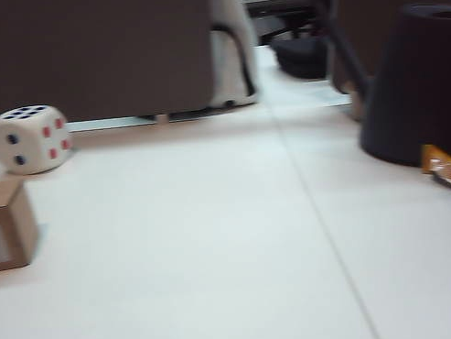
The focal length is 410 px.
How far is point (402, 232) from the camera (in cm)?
39.5
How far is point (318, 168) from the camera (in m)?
0.536
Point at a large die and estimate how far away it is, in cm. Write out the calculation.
Pixel: (30, 134)
Endpoints: (24, 107), (37, 171)
Span in pixels = sqrt((37 - 24)**2 + (171 - 107)**2) = 65 px
Real span ~ 10.0 cm
Distance = focal length * real span / span in pixels = 410 * 10.0 / 65 = 63.1 cm
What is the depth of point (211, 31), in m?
0.730
